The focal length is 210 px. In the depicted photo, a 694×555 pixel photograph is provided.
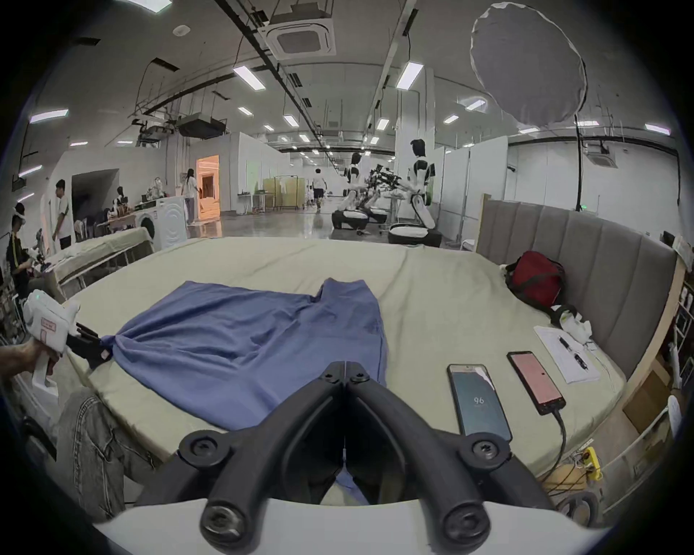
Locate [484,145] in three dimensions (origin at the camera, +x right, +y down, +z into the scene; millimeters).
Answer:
(2024, -1961, 2162)

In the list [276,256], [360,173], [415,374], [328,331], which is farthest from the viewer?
[360,173]

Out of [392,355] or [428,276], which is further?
[428,276]

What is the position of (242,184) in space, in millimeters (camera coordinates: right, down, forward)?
(-3660, -3278, 6130)

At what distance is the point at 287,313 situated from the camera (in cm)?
43.5

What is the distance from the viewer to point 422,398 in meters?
0.259

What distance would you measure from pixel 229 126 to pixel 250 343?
8614 millimetres

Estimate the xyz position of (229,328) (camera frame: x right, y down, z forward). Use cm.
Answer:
(-24.5, 10.6, 37.4)

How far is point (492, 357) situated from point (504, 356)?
0.037 metres

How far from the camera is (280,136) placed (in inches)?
256.92

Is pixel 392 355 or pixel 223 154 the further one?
pixel 223 154

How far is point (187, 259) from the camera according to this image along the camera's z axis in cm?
79.4

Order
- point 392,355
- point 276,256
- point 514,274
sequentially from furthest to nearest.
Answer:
point 276,256 > point 514,274 > point 392,355

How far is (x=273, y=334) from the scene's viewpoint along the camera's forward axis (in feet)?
1.221

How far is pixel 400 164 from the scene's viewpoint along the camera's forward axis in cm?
527.5

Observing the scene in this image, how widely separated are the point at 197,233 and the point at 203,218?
8.552 feet

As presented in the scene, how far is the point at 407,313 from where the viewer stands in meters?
0.479

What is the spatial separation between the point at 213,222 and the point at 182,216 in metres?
3.779

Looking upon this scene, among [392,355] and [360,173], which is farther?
[360,173]

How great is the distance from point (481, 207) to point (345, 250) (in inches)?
35.40

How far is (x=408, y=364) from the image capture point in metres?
0.324

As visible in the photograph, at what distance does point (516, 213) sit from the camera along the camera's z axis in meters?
0.728

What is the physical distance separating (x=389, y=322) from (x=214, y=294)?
46.9cm
